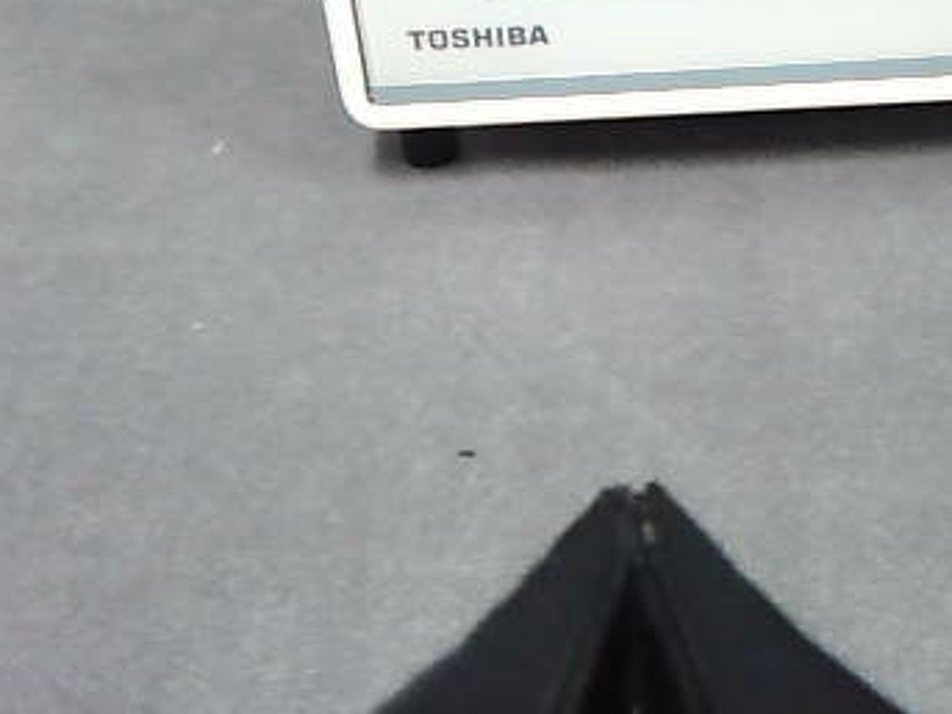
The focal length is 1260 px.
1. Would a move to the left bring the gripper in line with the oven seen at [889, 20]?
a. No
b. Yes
a
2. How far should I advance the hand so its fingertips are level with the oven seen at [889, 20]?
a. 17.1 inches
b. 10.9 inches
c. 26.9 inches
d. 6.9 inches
b
